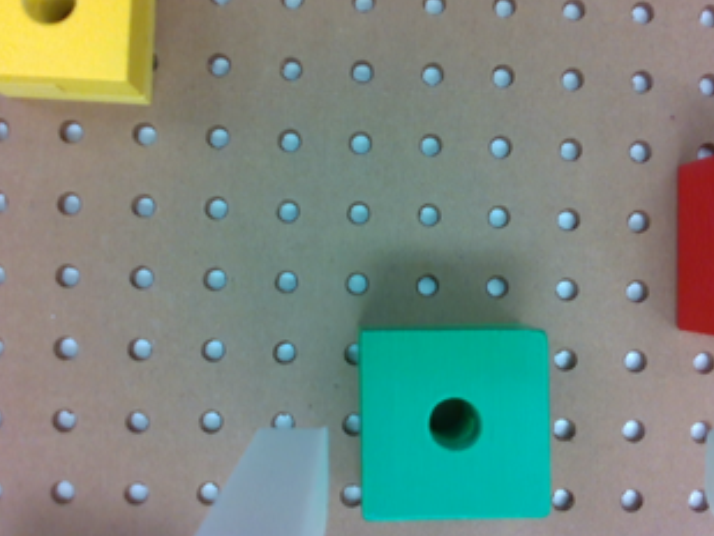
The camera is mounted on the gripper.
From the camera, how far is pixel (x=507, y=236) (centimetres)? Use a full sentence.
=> From the lens, pixel (x=507, y=236) is about 25.7cm away.
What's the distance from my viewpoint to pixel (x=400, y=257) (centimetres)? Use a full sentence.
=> The estimated depth of pixel (x=400, y=257) from the camera is 25.5cm.
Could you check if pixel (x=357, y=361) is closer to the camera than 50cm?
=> yes
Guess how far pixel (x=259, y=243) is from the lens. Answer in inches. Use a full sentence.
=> Pixel (x=259, y=243) sits 10.0in from the camera.
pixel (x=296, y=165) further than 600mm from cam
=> no
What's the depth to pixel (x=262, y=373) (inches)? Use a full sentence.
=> Pixel (x=262, y=373) lies at roughly 10.0in from the camera.
